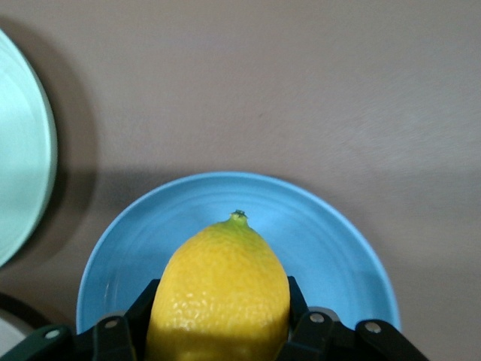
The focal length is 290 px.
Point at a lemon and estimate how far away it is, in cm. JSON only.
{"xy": [222, 298], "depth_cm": 11.2}
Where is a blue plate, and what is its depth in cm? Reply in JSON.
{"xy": [338, 271], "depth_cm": 17.6}
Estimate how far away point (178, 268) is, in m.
0.125
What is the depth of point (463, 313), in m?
0.183
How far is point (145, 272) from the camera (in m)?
0.194
